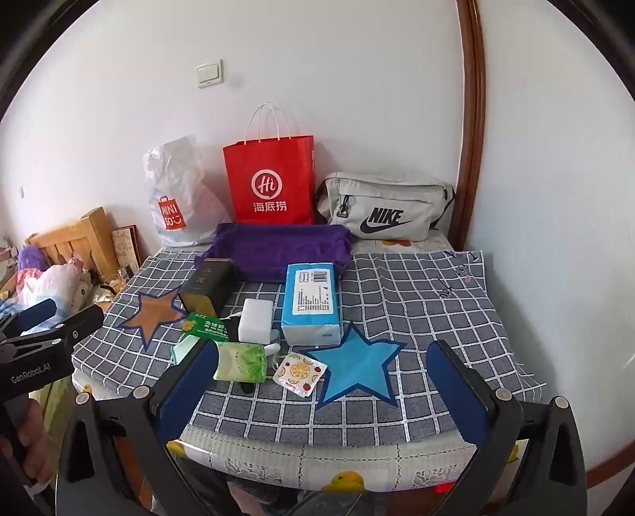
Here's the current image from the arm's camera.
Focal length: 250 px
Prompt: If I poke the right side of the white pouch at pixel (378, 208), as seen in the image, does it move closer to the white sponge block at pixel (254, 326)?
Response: yes

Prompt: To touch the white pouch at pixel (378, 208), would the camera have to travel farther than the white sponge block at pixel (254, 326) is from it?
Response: yes

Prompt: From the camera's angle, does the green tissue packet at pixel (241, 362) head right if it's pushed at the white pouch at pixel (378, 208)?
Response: yes

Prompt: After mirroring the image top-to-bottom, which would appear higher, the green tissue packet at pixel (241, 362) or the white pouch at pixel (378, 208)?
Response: the green tissue packet

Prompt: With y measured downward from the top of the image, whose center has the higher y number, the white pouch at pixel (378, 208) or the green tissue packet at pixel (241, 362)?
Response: the green tissue packet

